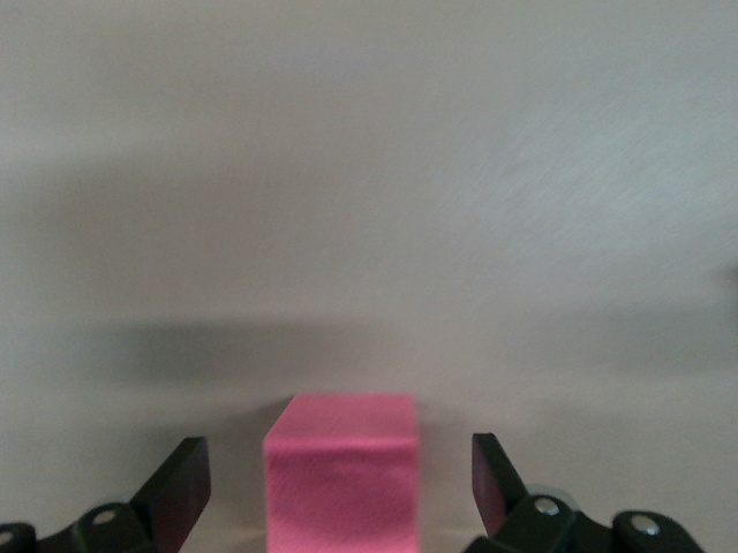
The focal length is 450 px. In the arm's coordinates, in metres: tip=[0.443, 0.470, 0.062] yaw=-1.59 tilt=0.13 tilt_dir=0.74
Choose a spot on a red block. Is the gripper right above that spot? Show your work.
Red block: pixel (340, 478)
Where the gripper would land: (342, 439)
Gap right in the picture ~ -0.001 m
Gap up in the picture ~ -0.014 m
Picture right, in the arm's axes = (cos(yaw), sin(yaw)) = (cos(-1.59), sin(-1.59)) = (-0.019, -1.000)
Picture up, in the arm's axes = (-sin(yaw), cos(yaw)) = (1.000, -0.019)
Move = gap right * picture right + gap up * picture up = -0.001 * (-0.019, -1.000) + (-0.014) * (1.000, -0.019) = (-0.014, 0.001) m
Target = tip + move = (0.443, 0.470) + (-0.014, 0.001) = (0.429, 0.471) m
Length of the move = sqrt((-0.014)**2 + 0.001**2) = 0.014 m
Lined up (within 0.02 m)? 0.014 < 0.02, so yes
